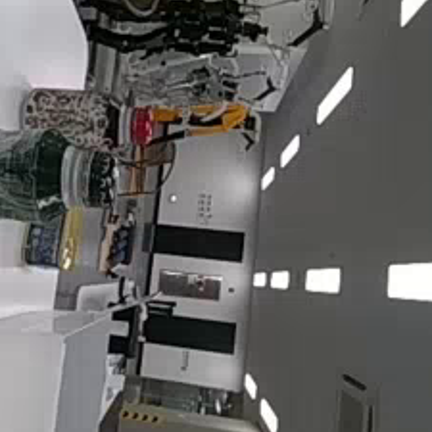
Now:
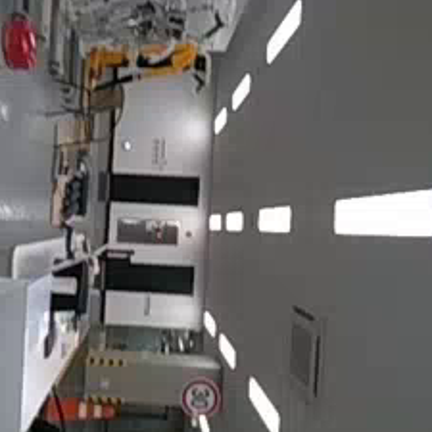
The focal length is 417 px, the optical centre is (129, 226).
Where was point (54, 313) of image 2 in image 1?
[108, 355]
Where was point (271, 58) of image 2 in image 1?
[321, 120]
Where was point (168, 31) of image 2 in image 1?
[220, 93]
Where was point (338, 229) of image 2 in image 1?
[392, 293]
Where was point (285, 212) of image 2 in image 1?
[334, 273]
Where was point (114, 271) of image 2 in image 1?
[153, 323]
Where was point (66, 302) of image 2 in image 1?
[119, 345]
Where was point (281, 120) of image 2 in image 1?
[331, 180]
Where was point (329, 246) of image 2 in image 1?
[382, 311]
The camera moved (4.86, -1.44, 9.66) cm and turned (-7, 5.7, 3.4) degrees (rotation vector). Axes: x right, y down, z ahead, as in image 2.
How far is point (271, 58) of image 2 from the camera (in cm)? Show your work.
In image 1: (321, 120)
Lens distortion: small
Corrected for the turn = (321, 120) rotated by (7, -5.7, -3.4) degrees = (271, 59)
Shift in y = 59 − 58 = 1 px, too small to triangulate
Depth by eye ≈ 597.0 cm
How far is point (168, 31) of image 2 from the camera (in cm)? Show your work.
In image 1: (220, 93)
Lens distortion: small
Corrected for the turn = (220, 93) rotated by (7, -5.7, -3.4) degrees = (171, 33)
Shift in x = 171 − 168 = 3 px, too small to triangulate
Depth by eye ≈ 386.8 cm
